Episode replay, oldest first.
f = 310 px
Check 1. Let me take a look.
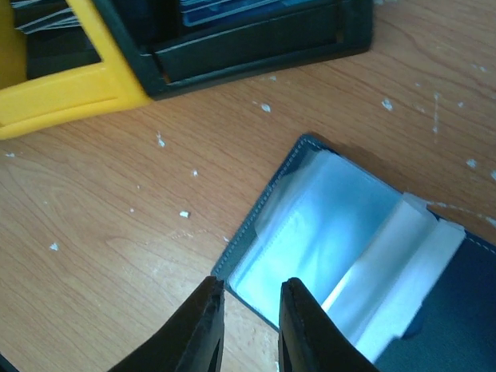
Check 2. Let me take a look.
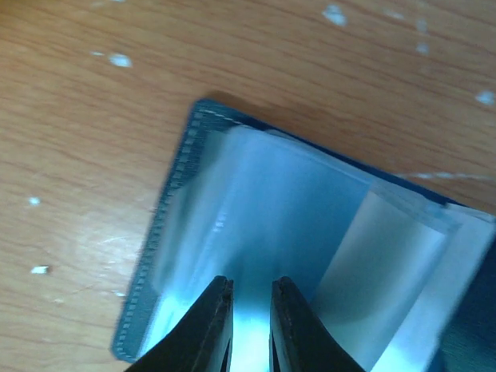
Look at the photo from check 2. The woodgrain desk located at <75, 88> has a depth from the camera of 10.3 cm.
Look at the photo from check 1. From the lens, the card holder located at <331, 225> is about 16.0 cm away.
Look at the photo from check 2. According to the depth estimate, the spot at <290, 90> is 9.8 cm from the camera.
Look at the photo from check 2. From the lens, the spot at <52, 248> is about 11.7 cm away.
